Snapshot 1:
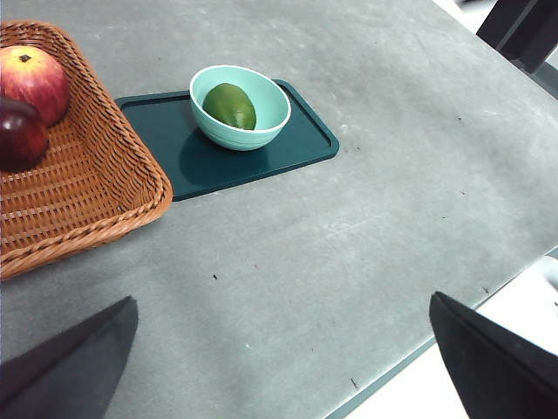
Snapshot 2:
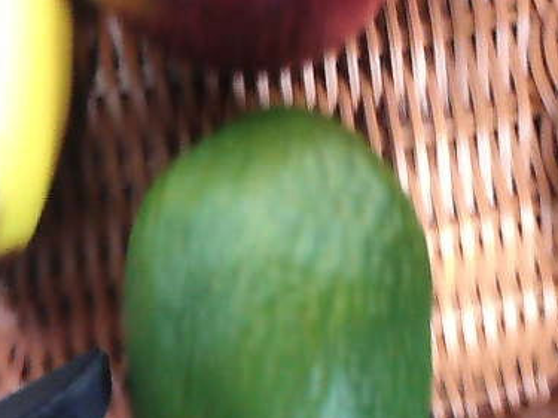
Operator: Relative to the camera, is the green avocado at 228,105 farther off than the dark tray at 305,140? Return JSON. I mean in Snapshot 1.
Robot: {"answer": false}
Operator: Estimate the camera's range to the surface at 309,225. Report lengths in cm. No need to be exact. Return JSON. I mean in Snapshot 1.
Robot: {"answer_cm": 45}
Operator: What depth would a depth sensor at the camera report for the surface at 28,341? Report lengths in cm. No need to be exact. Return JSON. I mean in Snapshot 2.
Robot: {"answer_cm": 17}
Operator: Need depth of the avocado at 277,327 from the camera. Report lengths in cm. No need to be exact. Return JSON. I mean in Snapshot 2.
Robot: {"answer_cm": 11}
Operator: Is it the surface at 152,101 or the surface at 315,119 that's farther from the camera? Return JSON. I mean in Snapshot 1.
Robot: {"answer": "surface at 315,119"}
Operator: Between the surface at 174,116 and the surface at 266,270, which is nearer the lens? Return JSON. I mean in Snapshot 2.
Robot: {"answer": "surface at 266,270"}
